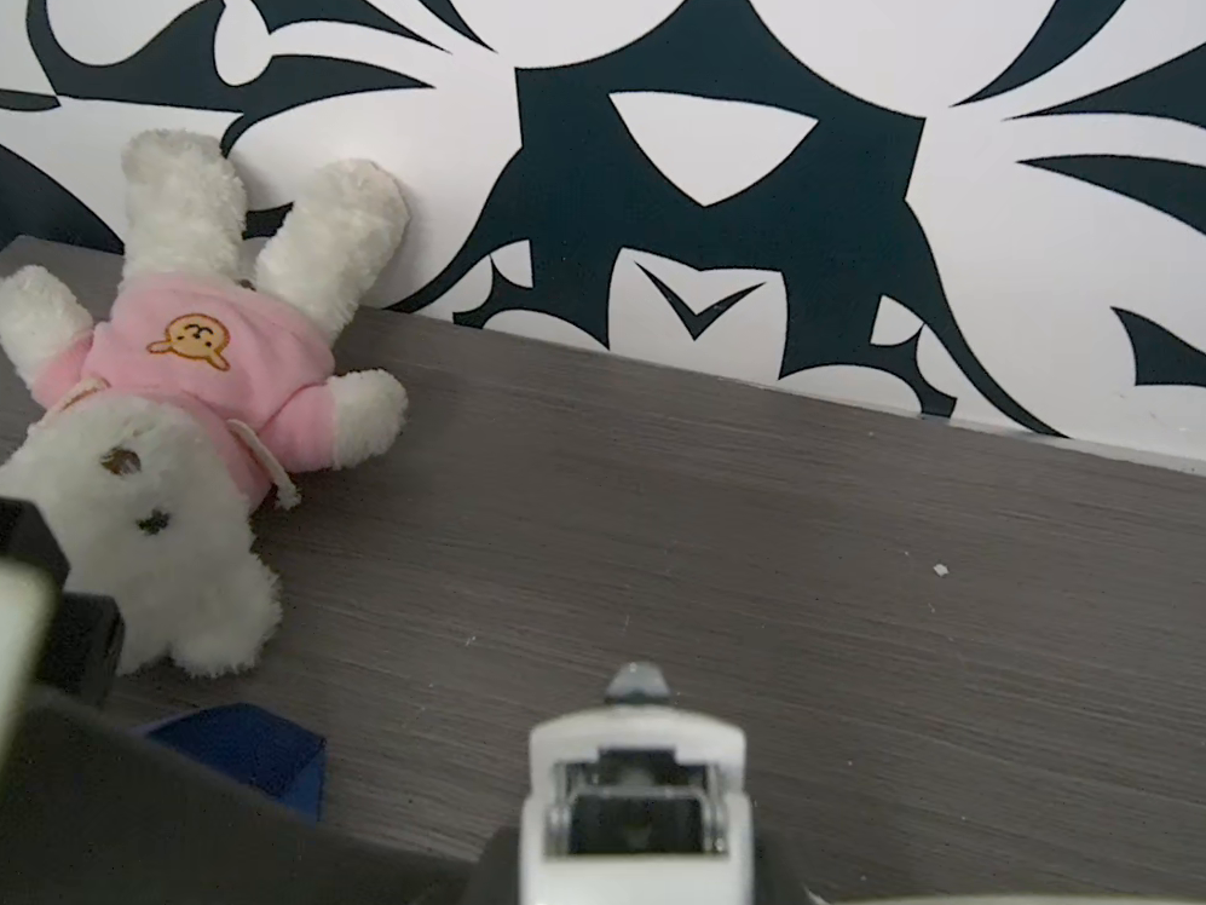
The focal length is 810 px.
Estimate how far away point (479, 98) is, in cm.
47.9
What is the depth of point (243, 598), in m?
0.407
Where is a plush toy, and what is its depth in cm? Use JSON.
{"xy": [190, 397], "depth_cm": 41.5}
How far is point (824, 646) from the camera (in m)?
0.428
